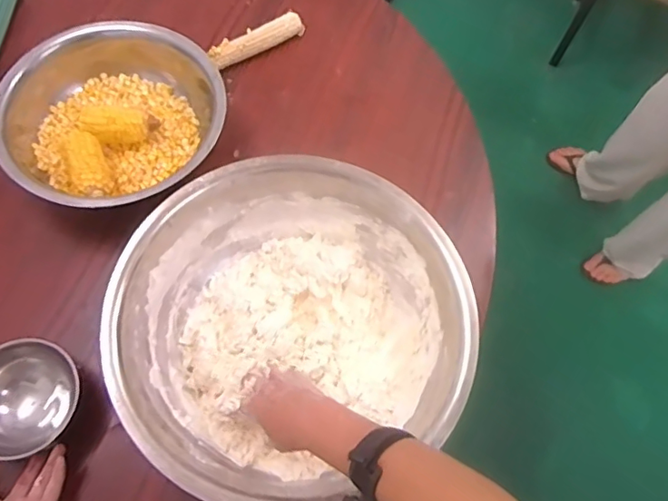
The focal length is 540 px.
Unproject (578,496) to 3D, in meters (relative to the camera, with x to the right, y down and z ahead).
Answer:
(0.646, 0.652, 1.452)

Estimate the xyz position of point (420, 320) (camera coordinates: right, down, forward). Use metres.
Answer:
(0.114, 0.093, 0.721)

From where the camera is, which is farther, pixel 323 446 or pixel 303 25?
pixel 303 25

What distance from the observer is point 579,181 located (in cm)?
168.0

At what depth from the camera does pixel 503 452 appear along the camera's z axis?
5.287 ft

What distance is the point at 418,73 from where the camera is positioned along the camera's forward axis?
3.125 ft

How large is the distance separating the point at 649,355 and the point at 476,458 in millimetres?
569

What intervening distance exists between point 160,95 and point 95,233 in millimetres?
249

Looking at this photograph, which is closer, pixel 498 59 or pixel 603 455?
pixel 603 455

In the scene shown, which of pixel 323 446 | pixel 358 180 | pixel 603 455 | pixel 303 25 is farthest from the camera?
pixel 603 455

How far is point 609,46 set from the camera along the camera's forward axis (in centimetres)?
177.6

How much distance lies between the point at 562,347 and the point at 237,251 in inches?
48.40

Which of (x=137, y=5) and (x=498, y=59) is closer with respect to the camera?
(x=137, y=5)

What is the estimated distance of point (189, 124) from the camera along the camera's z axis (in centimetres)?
86.1

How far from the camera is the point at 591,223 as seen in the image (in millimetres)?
1667

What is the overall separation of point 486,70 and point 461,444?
133.1 cm

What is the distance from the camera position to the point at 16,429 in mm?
651

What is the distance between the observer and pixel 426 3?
2.178 metres

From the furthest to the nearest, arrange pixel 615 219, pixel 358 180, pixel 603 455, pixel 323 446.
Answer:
pixel 615 219 → pixel 603 455 → pixel 358 180 → pixel 323 446

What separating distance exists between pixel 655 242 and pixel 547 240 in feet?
1.203

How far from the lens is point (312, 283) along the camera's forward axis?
0.751 metres

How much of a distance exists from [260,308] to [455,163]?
40.2cm

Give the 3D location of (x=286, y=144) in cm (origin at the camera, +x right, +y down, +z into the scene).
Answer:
(-7.7, -17.1, 87.7)
